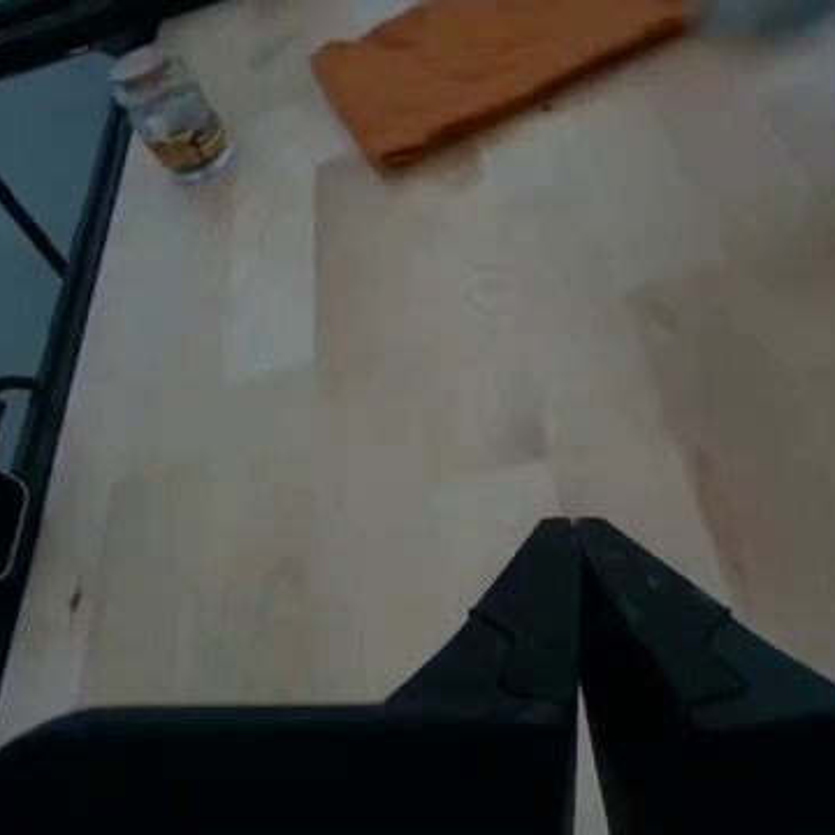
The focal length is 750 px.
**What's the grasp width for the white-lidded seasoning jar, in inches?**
~1.6 inches.

